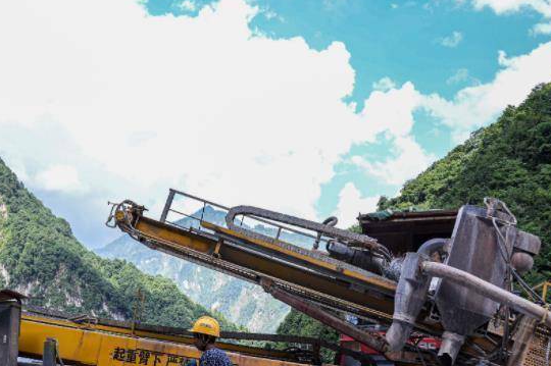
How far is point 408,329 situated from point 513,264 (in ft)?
4.83

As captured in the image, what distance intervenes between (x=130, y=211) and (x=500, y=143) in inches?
2181

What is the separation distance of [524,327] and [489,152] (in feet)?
182

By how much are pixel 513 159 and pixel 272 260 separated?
4889cm

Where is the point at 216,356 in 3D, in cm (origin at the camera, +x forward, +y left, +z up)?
(737, 52, -152)

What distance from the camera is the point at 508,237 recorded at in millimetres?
9753

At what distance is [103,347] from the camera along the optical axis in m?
9.48

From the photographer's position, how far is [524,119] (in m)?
60.6

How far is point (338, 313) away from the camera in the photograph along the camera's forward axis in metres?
11.2

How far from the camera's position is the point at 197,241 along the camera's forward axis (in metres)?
10.3

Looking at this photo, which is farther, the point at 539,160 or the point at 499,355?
the point at 539,160

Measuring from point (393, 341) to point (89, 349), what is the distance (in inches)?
135

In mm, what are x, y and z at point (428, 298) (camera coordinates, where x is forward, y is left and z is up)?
(9359, -1666, -1266)

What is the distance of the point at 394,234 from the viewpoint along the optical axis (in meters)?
11.4

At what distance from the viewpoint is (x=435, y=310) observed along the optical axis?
9.78m

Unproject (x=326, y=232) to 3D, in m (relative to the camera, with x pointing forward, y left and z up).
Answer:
(10.18, -0.60, -0.60)

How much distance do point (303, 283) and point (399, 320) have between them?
1.44m

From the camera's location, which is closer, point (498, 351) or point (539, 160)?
point (498, 351)

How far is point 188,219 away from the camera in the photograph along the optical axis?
10269mm

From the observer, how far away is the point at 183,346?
378 inches
